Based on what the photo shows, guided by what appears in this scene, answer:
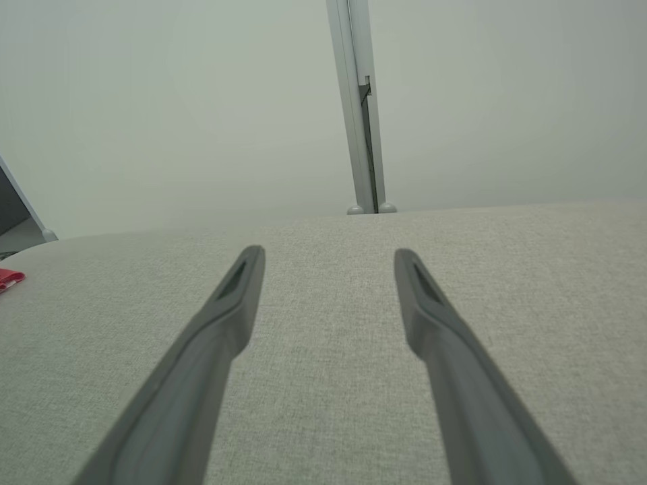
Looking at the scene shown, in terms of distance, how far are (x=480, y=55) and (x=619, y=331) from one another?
497mm

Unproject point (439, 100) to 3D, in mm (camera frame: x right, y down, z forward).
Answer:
(209, -256, 582)

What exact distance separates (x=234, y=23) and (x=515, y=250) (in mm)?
605

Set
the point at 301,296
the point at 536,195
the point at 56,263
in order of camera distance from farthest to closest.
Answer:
the point at 536,195 > the point at 56,263 > the point at 301,296

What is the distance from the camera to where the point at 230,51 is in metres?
0.619

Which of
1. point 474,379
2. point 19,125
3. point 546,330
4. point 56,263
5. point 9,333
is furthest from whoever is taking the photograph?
point 19,125

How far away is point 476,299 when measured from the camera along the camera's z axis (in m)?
0.251

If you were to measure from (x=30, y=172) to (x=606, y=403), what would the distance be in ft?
4.078

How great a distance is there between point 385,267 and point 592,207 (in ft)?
0.826

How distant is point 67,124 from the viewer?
2.591 ft

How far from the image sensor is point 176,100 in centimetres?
69.4

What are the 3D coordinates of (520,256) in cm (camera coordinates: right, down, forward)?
(17.7, 1.2, 29.0)

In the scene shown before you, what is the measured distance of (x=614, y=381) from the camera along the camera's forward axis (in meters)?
0.178

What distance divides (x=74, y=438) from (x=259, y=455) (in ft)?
0.438

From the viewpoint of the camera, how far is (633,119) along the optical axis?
0.520 metres

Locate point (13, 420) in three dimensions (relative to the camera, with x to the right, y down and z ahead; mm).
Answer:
(-228, 132, 237)

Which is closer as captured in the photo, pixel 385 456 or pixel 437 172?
pixel 385 456

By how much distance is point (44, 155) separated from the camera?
859mm

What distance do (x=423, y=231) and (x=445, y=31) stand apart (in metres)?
0.382

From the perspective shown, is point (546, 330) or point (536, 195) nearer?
point (546, 330)

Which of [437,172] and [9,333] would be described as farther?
[437,172]

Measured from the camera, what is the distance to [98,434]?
21.5 centimetres

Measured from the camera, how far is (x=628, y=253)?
267 millimetres
